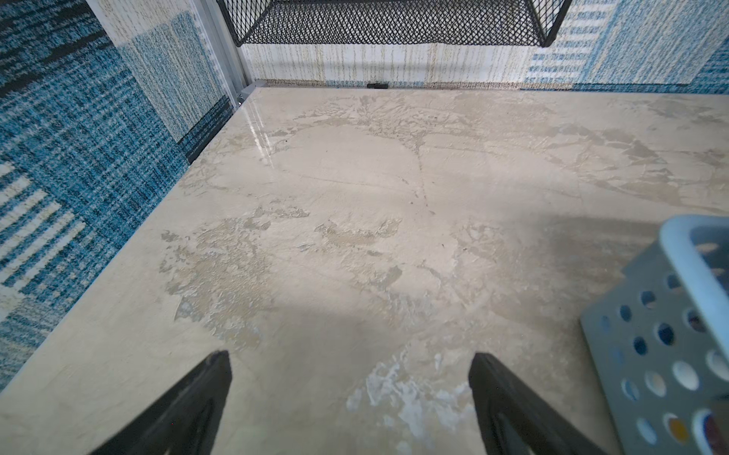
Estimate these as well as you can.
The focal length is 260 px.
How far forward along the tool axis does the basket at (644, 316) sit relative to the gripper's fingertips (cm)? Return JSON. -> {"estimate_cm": 2.3}
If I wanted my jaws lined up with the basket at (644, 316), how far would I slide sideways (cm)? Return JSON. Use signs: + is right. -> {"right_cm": 13.3}
